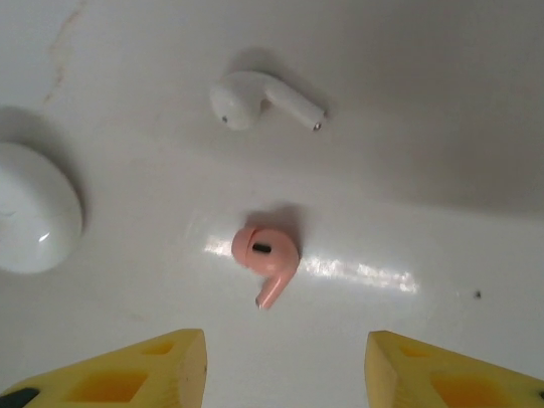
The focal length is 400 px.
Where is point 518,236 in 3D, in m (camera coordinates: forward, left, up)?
(0.111, -0.071, -0.009)

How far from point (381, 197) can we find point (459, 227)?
0.02m

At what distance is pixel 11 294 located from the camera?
18.4 cm

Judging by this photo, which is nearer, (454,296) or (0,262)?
(454,296)

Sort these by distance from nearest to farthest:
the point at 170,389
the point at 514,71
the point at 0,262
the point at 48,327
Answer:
the point at 170,389 < the point at 514,71 < the point at 0,262 < the point at 48,327

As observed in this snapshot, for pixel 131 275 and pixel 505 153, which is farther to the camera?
pixel 131 275

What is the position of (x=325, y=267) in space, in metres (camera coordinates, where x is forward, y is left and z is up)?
(0.132, -0.018, -0.021)

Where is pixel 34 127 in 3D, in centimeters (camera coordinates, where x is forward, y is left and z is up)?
(14.2, 8.4, 2.7)

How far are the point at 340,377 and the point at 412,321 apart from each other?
0.04m

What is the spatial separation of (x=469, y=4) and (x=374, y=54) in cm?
2.4

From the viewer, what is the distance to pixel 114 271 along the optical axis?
160 mm

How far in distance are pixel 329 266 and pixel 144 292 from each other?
0.08 m

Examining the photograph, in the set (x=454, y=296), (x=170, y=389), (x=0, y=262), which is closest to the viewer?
(x=170, y=389)

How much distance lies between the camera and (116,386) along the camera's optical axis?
2.83 inches

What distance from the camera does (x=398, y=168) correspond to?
0.11m

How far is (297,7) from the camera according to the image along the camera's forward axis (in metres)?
0.10

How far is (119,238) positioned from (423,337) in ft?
0.38

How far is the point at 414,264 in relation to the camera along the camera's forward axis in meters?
0.12

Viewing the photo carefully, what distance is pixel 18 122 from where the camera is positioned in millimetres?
143

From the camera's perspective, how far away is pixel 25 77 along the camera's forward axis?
13.5cm

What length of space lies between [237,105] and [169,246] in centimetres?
6.4

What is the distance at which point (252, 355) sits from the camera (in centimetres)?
15.7

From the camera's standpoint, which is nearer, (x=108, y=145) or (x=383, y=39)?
(x=383, y=39)
